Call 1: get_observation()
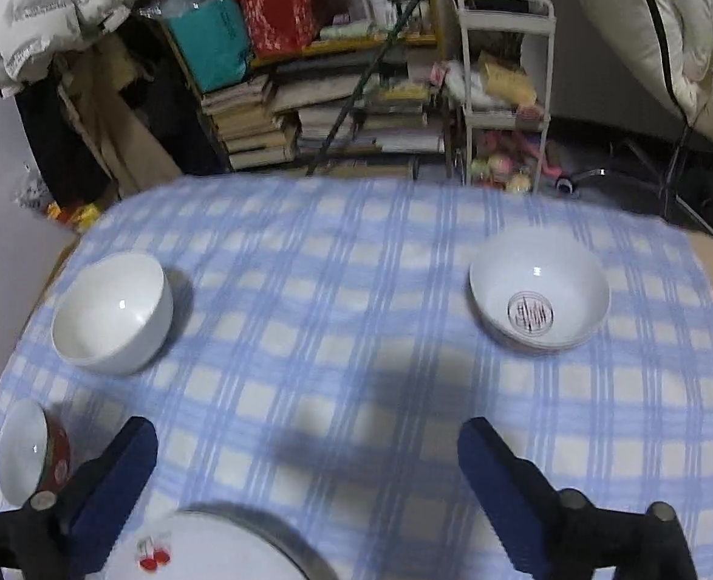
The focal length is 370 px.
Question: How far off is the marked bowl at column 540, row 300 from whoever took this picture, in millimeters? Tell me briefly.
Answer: 293 mm.

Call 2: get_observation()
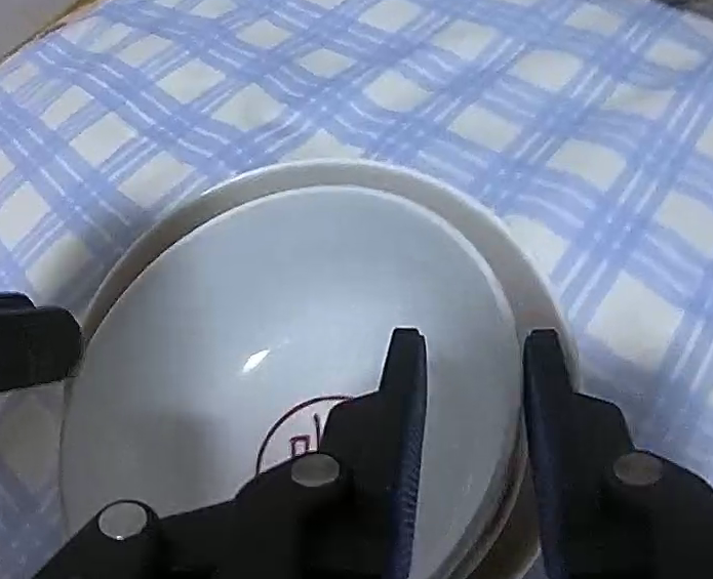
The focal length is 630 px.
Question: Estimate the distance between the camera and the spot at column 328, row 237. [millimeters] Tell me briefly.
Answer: Close to 147 mm.

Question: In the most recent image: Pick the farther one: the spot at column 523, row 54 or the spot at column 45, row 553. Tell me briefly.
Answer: The spot at column 523, row 54, by depth.

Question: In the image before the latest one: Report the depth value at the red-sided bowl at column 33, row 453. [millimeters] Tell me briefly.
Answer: Looks like 258 mm.

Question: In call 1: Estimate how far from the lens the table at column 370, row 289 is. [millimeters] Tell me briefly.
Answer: Somewhere near 338 mm.

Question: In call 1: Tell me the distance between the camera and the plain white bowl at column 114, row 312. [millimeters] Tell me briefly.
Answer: Roughly 342 mm.

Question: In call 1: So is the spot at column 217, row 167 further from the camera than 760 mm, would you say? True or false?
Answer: True

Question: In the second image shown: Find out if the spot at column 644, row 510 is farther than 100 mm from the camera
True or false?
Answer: False

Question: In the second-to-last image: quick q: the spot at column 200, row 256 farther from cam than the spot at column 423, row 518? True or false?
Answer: True

